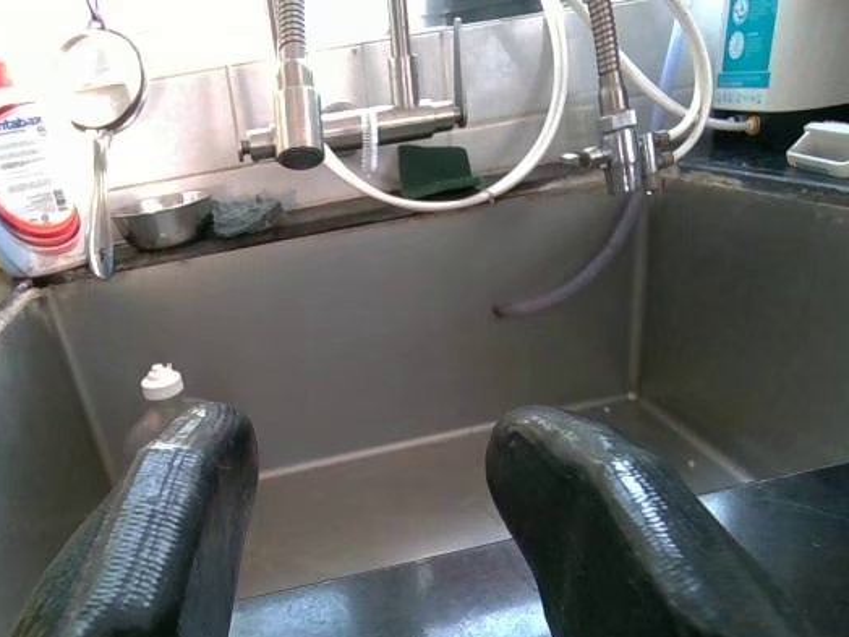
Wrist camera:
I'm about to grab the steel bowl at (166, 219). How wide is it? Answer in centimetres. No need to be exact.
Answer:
My estimate is 7 centimetres.
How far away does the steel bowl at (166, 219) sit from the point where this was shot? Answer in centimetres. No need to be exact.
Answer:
Somewhere near 51 centimetres.
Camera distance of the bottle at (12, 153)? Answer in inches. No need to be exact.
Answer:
Depth: 19 inches.
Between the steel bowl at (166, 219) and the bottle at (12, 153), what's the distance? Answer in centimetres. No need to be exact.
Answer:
About 12 centimetres apart.
